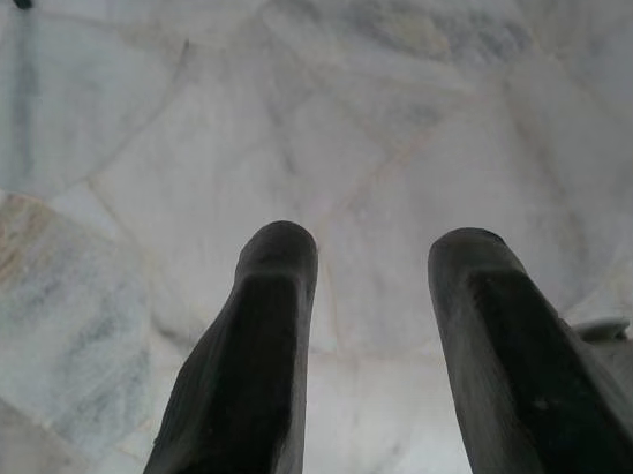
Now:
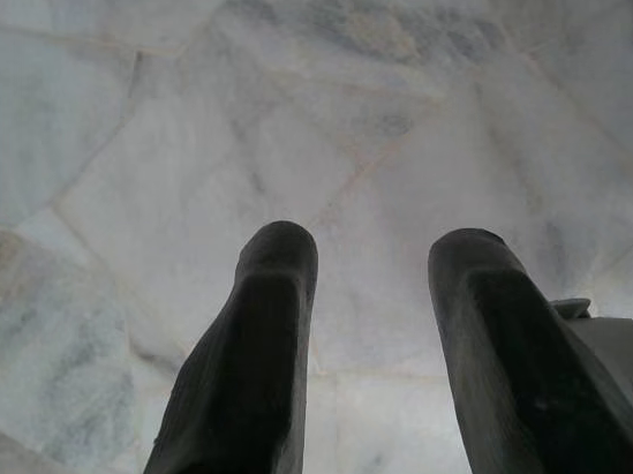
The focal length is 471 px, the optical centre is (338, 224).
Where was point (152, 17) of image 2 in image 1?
[202, 10]
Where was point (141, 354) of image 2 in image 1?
[161, 330]
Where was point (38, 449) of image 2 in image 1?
[46, 424]
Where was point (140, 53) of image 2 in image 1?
[187, 42]
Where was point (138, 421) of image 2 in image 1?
[152, 399]
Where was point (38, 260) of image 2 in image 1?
[68, 233]
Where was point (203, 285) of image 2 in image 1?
[229, 263]
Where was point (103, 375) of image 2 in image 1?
[120, 350]
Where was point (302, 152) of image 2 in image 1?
[335, 138]
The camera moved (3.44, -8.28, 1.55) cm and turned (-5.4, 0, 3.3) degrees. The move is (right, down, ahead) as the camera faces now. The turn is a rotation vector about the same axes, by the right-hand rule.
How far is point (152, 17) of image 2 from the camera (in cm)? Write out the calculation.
In image 1: (202, 10)
Lens distortion: small
Corrected for the turn = (202, 10) rotated by (5.4, 0, -3.3) degrees = (181, -37)
Shift in y = -37 − 17 = -54 px
Pixels from centre = -37 − 224 = -261 px
Depth = (focal length × move down − pixels from centre × move ahead) / shift = (471 × (-8.28) − (-261) × 1.55) / (-54) = (-3899.88 − (-404.55)) / (-54) = -3495.33 / (-54) = 64.7 cm
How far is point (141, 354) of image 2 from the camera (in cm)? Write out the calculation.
In image 1: (161, 330)
Lens distortion: small
Corrected for the turn = (161, 330) rotated by (5.4, 0, -3.3) degrees = (169, 294)
Shift in y = 294 − 354 = -60 px
Pixels from centre = 294 − 224 = 70 px
Depth = (focal length × move down − pixels from centre × move ahead) / shift = (471 × (-8.28) − 70 × 1.55) / (-60) = (-3899.88 − 108.5) / (-60) = -4008.38 / (-60) = 66.8 cm
